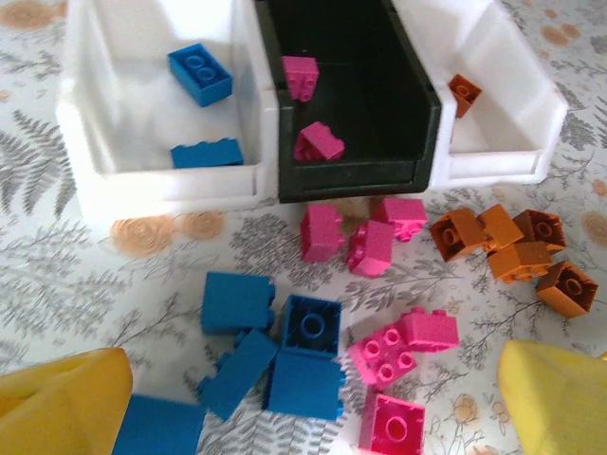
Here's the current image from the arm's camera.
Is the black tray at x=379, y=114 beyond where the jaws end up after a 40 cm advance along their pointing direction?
no
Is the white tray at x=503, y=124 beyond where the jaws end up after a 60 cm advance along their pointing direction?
no
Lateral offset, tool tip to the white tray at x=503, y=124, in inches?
right 7.3 in
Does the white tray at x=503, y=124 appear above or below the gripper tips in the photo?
above
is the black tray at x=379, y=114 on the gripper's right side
yes
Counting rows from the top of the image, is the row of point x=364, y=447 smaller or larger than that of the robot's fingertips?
larger
